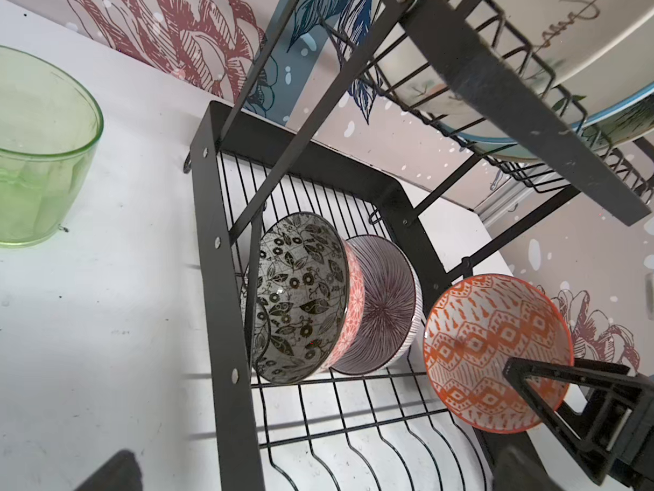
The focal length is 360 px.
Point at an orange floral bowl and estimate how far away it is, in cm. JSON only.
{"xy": [494, 320], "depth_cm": 32.2}
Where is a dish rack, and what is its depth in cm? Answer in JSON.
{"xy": [354, 470], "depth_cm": 29.3}
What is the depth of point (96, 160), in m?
0.319
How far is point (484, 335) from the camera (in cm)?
32.8
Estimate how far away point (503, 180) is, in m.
0.845
